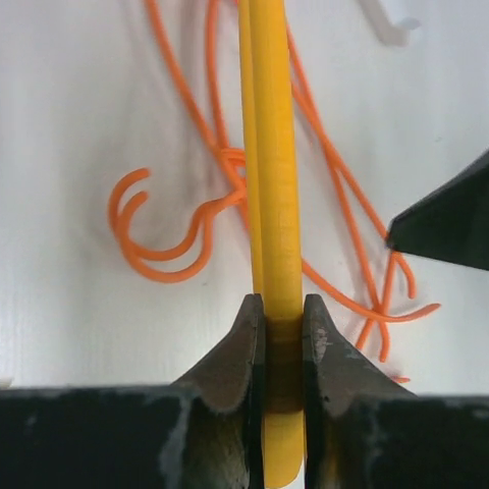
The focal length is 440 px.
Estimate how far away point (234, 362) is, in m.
0.088
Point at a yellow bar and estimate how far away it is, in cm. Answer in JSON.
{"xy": [272, 96], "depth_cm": 11.6}
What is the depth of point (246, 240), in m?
0.327
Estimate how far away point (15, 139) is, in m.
0.256
